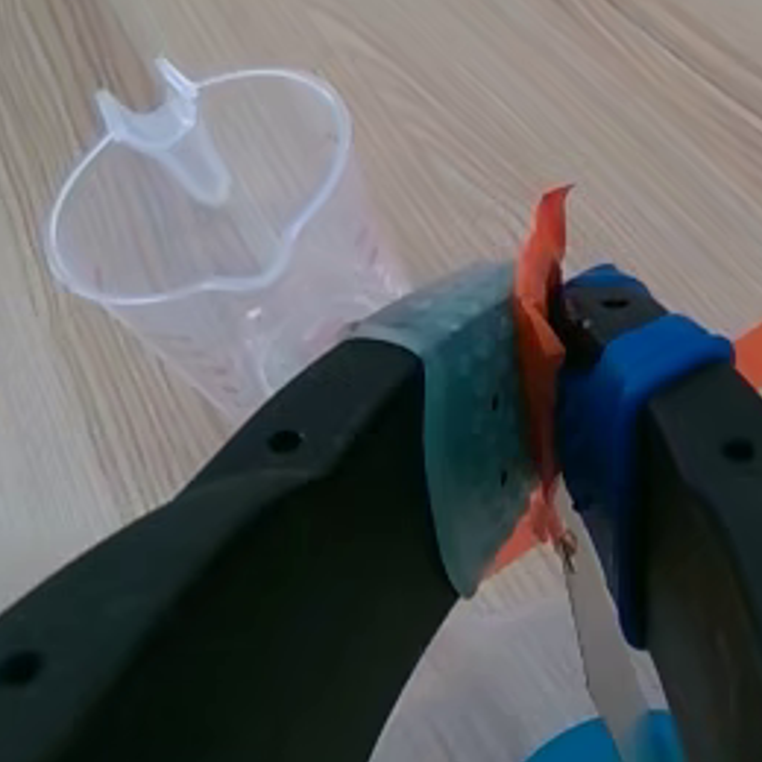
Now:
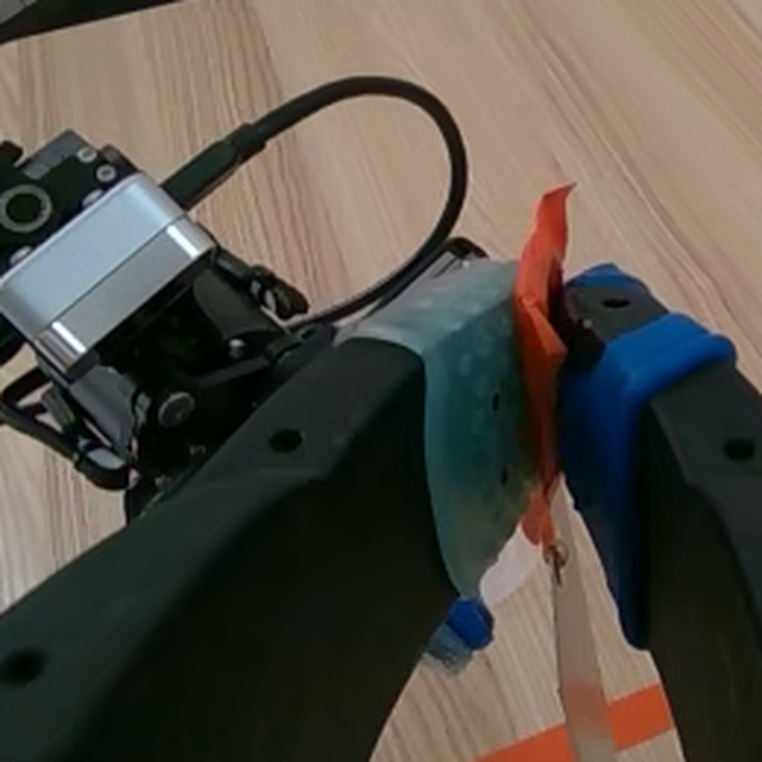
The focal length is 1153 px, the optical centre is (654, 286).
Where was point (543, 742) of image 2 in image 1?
hidden
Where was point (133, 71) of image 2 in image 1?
out of view
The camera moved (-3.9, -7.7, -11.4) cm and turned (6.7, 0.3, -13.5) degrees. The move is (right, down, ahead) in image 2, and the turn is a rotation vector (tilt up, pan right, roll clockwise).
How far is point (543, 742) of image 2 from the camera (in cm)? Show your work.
In image 1: hidden, so can't triangulate
Depth ≈ 43.9 cm
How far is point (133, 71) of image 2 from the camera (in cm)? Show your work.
In image 1: out of view, so can't triangulate
Depth ≈ 80.0 cm
